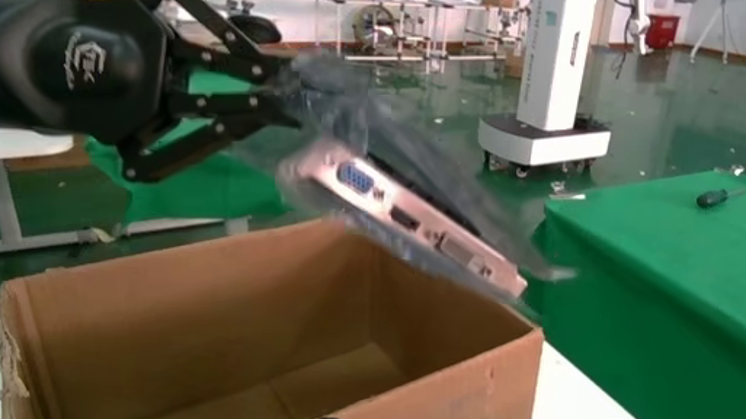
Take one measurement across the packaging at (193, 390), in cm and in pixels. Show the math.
True span ~ 32.4 cm
Endpoints: (3, 390), (534, 390)
Span in the image = 534 - 3 = 531 px
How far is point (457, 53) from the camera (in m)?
6.162
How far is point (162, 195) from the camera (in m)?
1.212
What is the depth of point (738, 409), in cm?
75.5
